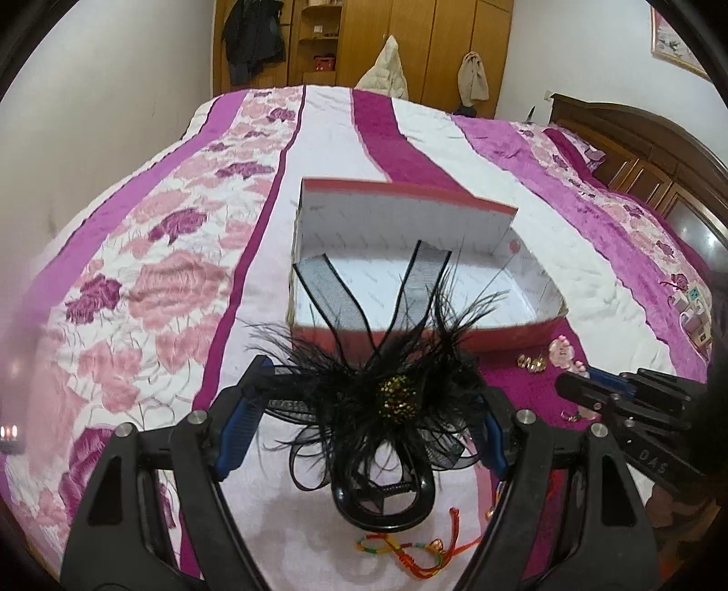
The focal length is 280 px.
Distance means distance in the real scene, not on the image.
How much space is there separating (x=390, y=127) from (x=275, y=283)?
92.4 centimetres

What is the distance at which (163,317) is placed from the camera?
0.23 m

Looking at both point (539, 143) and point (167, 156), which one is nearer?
point (167, 156)

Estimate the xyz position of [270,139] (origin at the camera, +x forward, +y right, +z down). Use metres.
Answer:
(0.690, -0.252, -0.430)

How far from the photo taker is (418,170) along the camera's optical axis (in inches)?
23.38

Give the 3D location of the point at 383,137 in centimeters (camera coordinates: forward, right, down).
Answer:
(84.4, 8.3, -51.2)

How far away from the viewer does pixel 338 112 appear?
93.7 centimetres

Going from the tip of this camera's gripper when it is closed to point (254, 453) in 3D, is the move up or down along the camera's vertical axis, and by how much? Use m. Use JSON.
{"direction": "down", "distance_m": 0.077}

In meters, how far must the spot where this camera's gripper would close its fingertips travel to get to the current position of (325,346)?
0.07

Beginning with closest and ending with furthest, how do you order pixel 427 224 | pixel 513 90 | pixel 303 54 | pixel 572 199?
pixel 427 224 < pixel 572 199 < pixel 513 90 < pixel 303 54

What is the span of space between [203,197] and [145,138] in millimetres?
1931

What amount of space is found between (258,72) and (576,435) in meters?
3.31

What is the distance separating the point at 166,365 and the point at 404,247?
0.978 feet

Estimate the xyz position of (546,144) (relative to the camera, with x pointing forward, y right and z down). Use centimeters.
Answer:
(110.3, 100.8, -78.2)

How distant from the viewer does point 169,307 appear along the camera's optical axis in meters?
0.24

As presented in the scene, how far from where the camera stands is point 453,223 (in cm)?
33.0

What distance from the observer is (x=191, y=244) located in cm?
29.7

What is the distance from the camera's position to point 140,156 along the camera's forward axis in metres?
1.40

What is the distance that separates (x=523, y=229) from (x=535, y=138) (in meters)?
1.15

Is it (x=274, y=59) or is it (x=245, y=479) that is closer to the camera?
(x=245, y=479)

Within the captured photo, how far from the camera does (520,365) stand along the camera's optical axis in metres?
0.24

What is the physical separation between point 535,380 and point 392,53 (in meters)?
2.54

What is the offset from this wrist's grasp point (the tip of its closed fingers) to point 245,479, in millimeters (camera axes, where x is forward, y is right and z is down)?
(12, -75, 92)

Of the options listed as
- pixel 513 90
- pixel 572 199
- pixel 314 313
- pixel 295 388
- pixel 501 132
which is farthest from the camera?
pixel 513 90

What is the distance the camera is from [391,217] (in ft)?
1.03

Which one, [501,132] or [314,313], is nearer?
[314,313]

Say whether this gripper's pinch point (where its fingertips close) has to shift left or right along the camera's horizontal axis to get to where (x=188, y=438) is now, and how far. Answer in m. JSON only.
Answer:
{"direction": "left", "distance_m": 0.045}
